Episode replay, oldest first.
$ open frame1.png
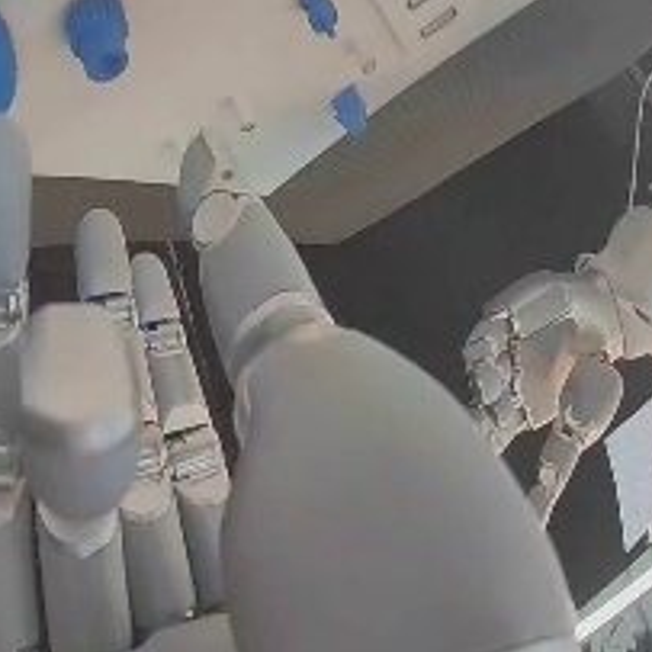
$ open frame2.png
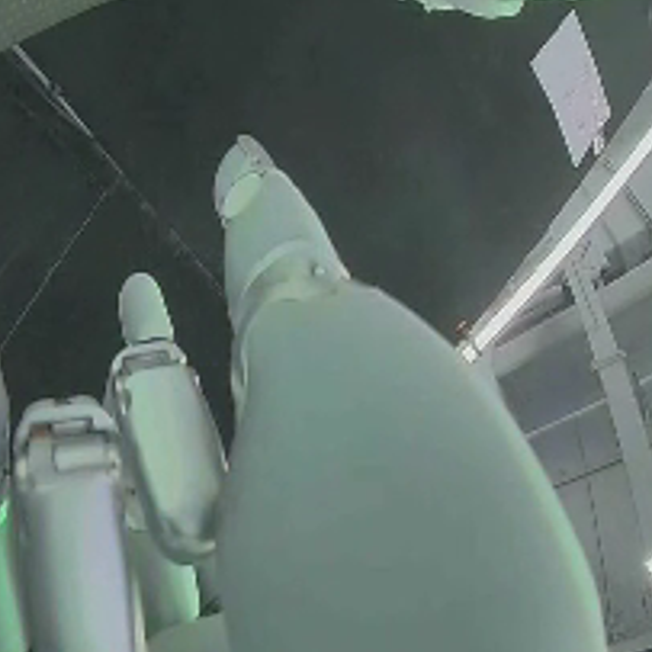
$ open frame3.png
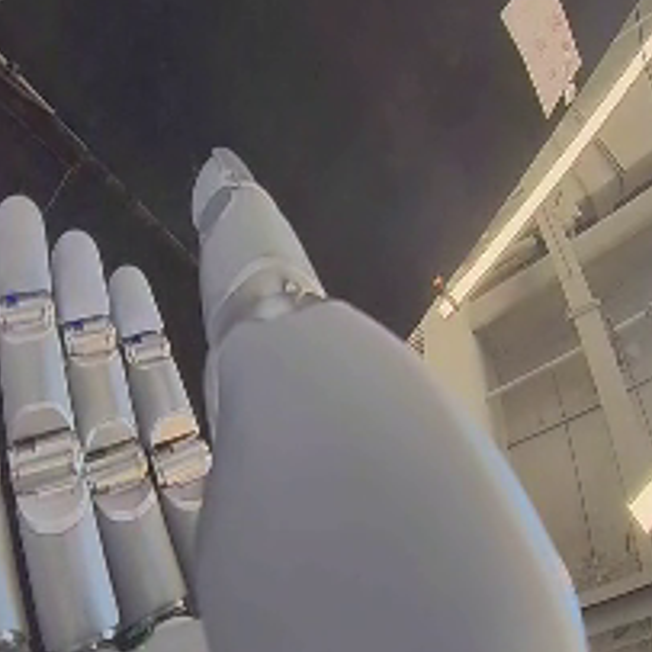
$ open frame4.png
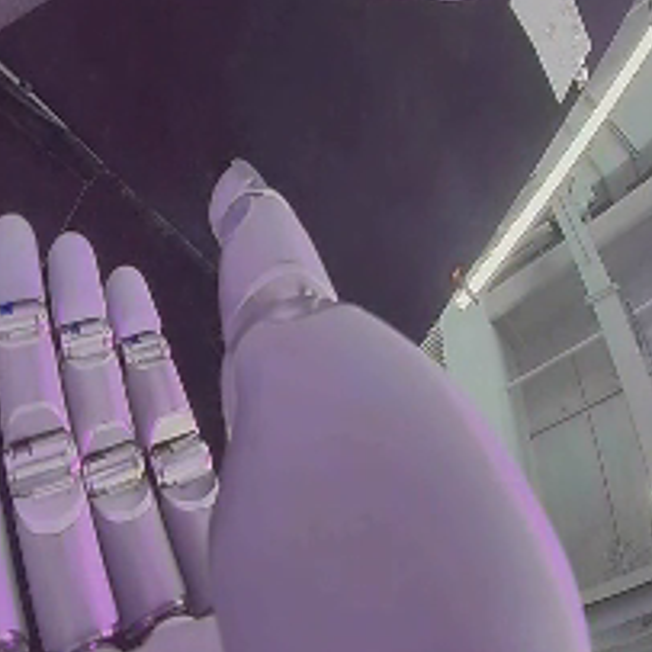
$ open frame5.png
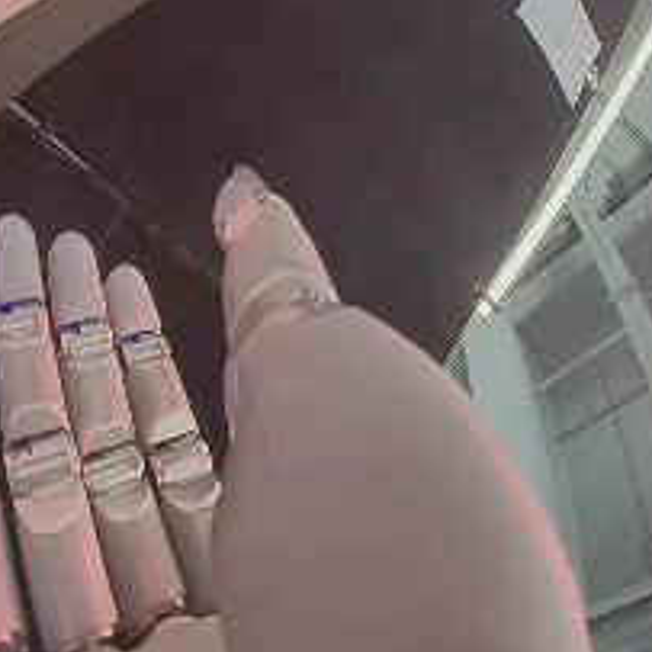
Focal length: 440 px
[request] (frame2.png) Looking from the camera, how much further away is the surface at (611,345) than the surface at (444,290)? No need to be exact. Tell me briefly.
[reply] My estimate is 1012 mm.
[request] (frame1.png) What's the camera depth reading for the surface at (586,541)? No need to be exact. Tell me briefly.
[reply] Depth: 1035 mm.
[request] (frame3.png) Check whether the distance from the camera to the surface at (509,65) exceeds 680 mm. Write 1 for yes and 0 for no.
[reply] 1
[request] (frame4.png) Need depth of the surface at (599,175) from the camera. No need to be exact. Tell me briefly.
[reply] Maybe 2587 mm.
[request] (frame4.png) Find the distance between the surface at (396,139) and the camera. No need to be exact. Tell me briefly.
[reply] Depth: 1045 mm.
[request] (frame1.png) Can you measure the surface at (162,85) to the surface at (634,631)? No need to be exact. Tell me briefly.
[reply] Estimated: 3223 mm.
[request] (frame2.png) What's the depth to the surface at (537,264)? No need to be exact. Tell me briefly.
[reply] Depth: 2374 mm.
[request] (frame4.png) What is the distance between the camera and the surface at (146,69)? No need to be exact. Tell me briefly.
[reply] 806 mm.
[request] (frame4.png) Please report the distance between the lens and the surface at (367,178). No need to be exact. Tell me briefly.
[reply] Estimated at 1062 mm.
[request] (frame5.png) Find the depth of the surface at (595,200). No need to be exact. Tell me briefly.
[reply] Close to 2543 mm.
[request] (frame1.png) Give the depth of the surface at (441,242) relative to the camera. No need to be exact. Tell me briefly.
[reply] Its depth is about 991 mm.
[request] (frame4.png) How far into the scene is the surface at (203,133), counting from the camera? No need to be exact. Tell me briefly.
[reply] It's roughly 900 mm from the lens.
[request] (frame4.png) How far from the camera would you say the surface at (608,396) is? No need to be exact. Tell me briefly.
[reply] About 2412 mm.
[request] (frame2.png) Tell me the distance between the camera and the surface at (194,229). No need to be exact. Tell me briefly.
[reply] It's about 978 mm away.
